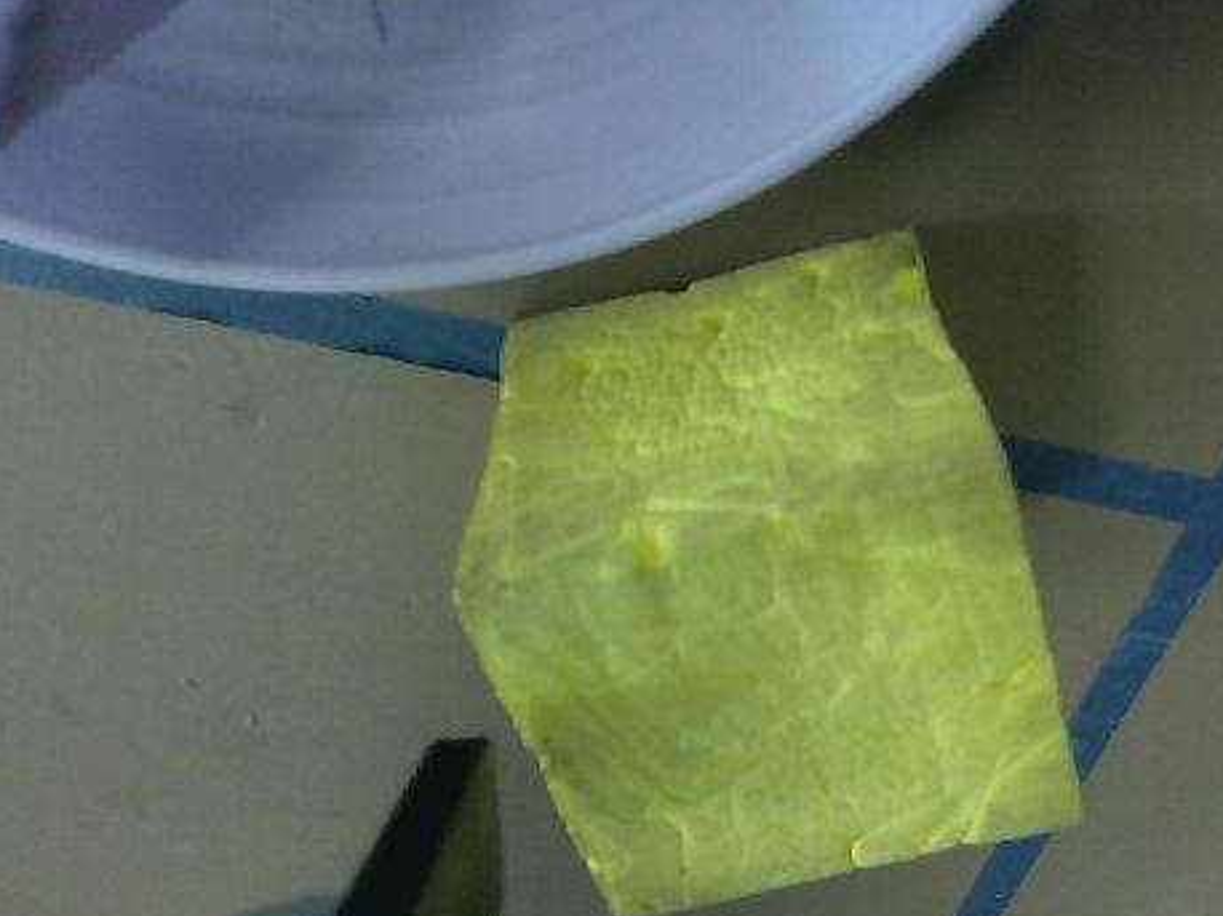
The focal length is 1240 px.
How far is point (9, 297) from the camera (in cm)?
17.4
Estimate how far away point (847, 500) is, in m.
0.13
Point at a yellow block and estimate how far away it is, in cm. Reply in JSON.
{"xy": [751, 607], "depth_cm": 13.5}
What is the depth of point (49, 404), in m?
0.18
